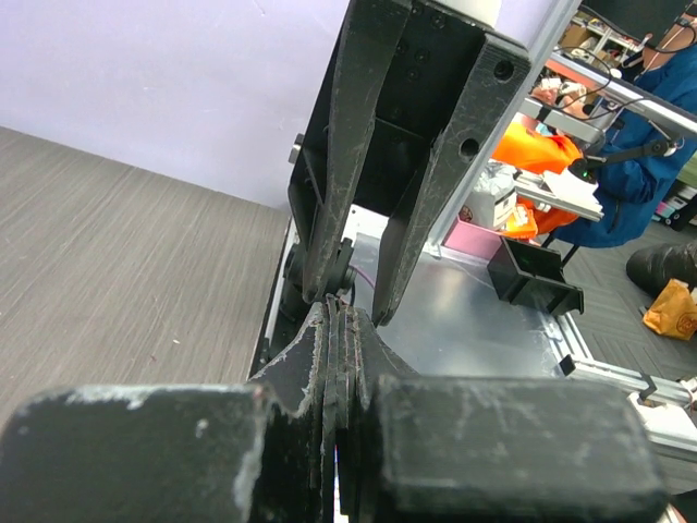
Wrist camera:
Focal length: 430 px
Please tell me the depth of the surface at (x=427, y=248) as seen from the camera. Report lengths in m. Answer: Roughly 0.870 m.
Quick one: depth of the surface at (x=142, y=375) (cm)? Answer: Around 47.6 cm.
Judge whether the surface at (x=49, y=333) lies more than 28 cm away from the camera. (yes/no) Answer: Yes
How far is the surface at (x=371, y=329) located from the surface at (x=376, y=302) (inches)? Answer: Around 2.6 in, point to point.
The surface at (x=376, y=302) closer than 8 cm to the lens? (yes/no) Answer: No
